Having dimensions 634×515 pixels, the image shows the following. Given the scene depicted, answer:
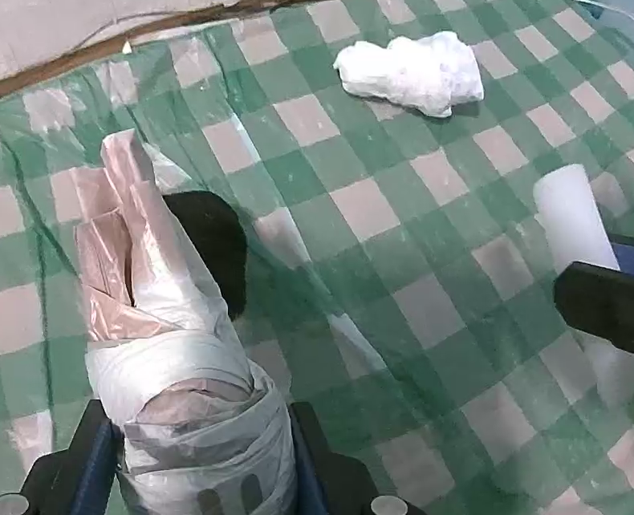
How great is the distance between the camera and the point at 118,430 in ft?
0.301

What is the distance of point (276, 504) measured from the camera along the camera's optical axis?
9.1cm

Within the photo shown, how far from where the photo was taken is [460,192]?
30.2 cm

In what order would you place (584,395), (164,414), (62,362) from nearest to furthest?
(164,414) → (62,362) → (584,395)

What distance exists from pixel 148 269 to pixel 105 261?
1.1cm

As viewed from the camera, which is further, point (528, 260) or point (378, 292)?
point (528, 260)

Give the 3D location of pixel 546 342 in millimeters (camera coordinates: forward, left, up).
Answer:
(259, -135, -45)

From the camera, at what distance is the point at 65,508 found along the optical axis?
0.218 feet

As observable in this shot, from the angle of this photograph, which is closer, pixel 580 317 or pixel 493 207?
pixel 580 317

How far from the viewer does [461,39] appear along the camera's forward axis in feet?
1.177

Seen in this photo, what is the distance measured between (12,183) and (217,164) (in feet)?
0.403

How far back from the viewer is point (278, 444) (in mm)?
95

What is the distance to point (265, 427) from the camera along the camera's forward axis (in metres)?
0.093

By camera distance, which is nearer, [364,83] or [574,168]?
[574,168]

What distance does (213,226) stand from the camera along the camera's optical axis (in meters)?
0.214

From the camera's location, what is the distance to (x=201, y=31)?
30.2cm

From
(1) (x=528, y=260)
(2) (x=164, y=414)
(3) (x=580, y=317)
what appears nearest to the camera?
(2) (x=164, y=414)

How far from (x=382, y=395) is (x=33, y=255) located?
195 millimetres

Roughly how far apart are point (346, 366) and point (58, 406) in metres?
0.140

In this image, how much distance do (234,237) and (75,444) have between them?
5.67 inches

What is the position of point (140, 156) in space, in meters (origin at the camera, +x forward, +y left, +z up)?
(0.110, 0.041, 0.024)

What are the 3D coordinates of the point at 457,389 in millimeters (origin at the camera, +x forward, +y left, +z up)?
(240, -75, -65)

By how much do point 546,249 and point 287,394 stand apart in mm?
186
